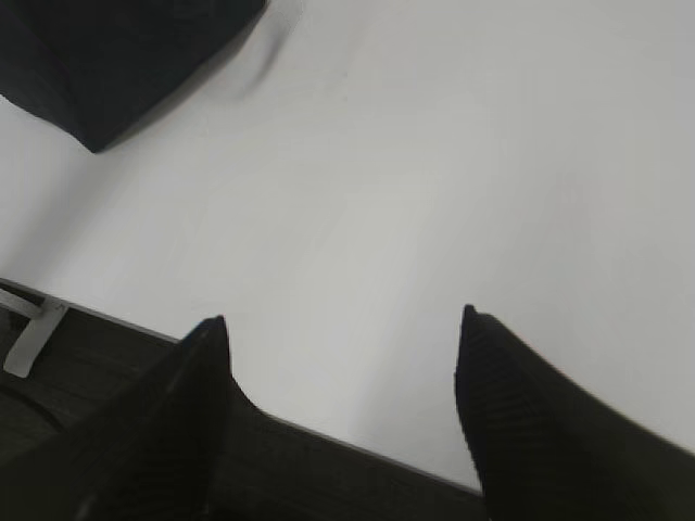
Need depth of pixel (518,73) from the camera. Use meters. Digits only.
0.469
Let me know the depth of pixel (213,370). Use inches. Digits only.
4.1
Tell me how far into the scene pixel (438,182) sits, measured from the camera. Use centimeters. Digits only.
41.6
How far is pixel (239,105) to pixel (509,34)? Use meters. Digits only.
0.256
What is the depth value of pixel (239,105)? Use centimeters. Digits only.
47.0
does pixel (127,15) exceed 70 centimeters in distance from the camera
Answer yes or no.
no
